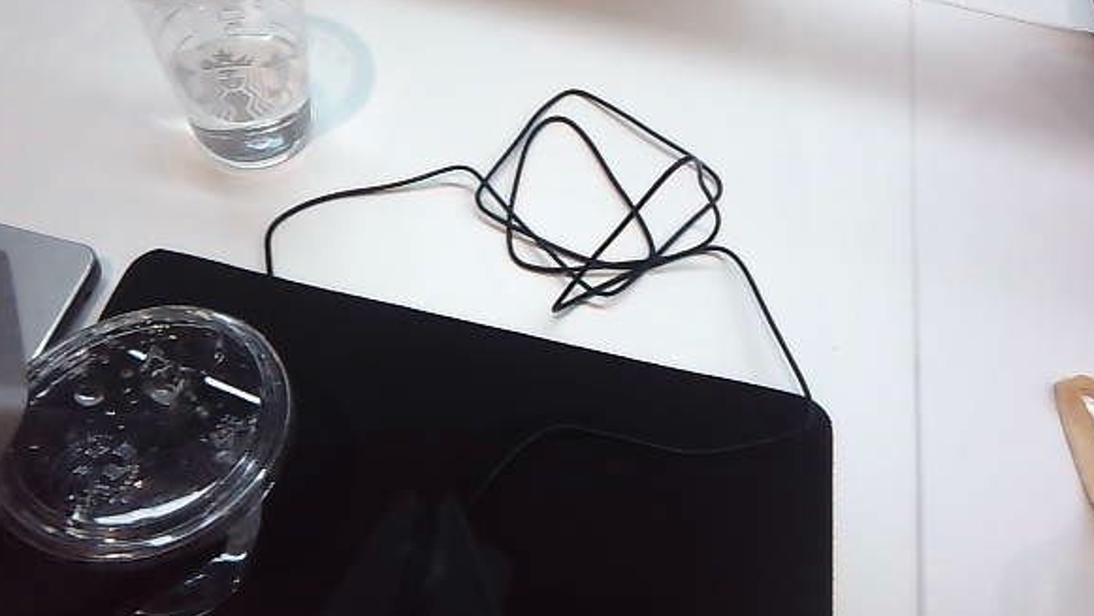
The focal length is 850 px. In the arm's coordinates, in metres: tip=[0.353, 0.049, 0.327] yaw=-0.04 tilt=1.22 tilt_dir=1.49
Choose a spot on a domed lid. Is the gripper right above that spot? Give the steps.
Domed lid: pixel (151, 437)
Where the gripper would land: below the image
Gap right in the image ≈ -0.097 m
Gap up in the image ≈ 0.085 m
Image right, in the arm's axes = (cos(yaw), sin(yaw)) = (cos(-0.04), sin(-0.04)) = (0.999, -0.040)
Image up, in the arm's axes = (-sin(yaw), cos(yaw)) = (0.040, 0.999)
Move = gap right · image right + gap up · image up = -0.097 · (0.999, -0.040) + 0.085 · (0.040, 0.999) = (-0.094, 0.089) m
Target = tip + move = (0.353, 0.049) + (-0.094, 0.089) = (0.259, 0.138) m
Distance to move = √((-0.094)² + 0.089²) = 0.129 m
Lined up (within 0.02 m)? 0.129 ≥ 0.02, so no
